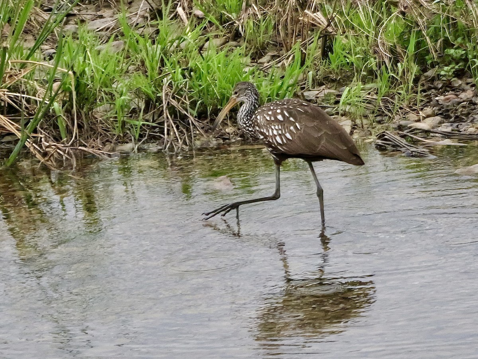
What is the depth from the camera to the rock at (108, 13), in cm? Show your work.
Edges: (98, 11), (116, 11)
True size parallel to the image plane ≈ 24.1 cm
Size in pixels = 116 - 98 = 18 px
Focal length ≈ 1530 px
Depth = focal length × true size / size in pixels = 1530 × 24.1 / 18 = 2048.5 cm
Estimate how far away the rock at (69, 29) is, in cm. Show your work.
Edges: (63, 29), (77, 29)
True size parallel to the image plane ≈ 19.9 cm
Size in pixels = 77 - 63 = 14 px
Depth = focal length × true size / size in pixels = 1530 × 19.9 / 14 = 2174.8 cm
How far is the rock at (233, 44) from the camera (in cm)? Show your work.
Edges: (225, 44), (240, 44)
True size parallel to the image plane ≈ 19.0 cm
Size in pixels = 240 - 225 = 15 px
Depth = focal length × true size / size in pixels = 1530 × 19.0 / 15 = 1938.0 cm
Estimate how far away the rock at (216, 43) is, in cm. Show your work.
Edges: (203, 45), (227, 41)
True size parallel to the image plane ≈ 31.3 cm
Size in pixels = √((227 - 203)² + (45 - 41)²) = 24 px
Depth = focal length × true size / size in pixels = 1530 × 31.3 / 24 = 1995.4 cm
